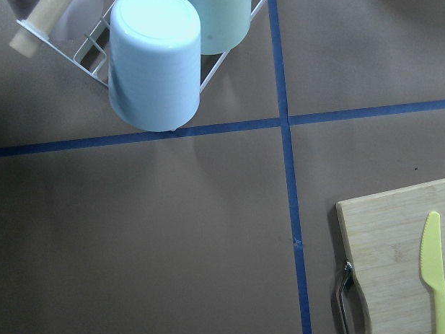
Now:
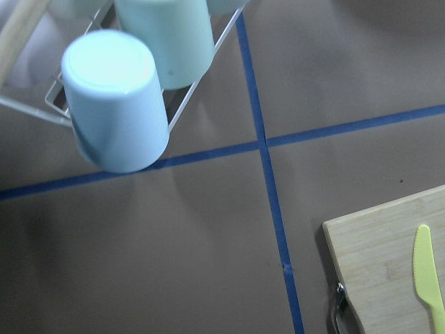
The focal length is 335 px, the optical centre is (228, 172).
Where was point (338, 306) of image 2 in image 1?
[344, 283]
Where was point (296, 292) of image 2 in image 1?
[305, 267]
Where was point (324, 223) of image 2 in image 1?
[339, 202]
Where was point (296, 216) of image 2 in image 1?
[310, 194]
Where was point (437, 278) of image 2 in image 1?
[442, 264]
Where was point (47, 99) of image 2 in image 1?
[75, 58]
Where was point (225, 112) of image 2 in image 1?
[250, 86]
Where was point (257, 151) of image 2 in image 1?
[279, 127]
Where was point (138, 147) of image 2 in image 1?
[173, 106]
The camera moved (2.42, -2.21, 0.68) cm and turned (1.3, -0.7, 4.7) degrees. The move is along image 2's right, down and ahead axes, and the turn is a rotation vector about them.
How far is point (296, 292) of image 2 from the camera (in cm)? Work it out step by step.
Match in image 1: (305, 267)
Lens distortion: small
Without the rotation = (305, 267) rotated by (-1.3, 0.7, -4.7) degrees = (318, 269)
Parallax in y = 269 − 292 = -23 px
Pixels from centre = 269 − 172 = 97 px
Depth = (focal length × move down − pixels from centre × move ahead) / parallax = (335 × (-2.21) − 97 × 0.68) / (-23) = (-740.35 − 65.96) / (-23) = -806.31 / (-23) = 35.1 cm
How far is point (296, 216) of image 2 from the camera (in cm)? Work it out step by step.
Match in image 1: (310, 194)
Lens distortion: small
Without the rotation = (310, 194) rotated by (-1.3, 0.7, -4.7) degrees = (316, 195)
Parallax in y = 195 − 216 = -21 px
Pixels from centre = 195 − 172 = 23 px
Depth = (focal length × move down − pixels from centre × move ahead) / parallax = (335 × (-2.21) − 23 × 0.68) / (-21) = (-740.35 − 15.64) / (-21) = -755.99 / (-21) = 36.0 cm
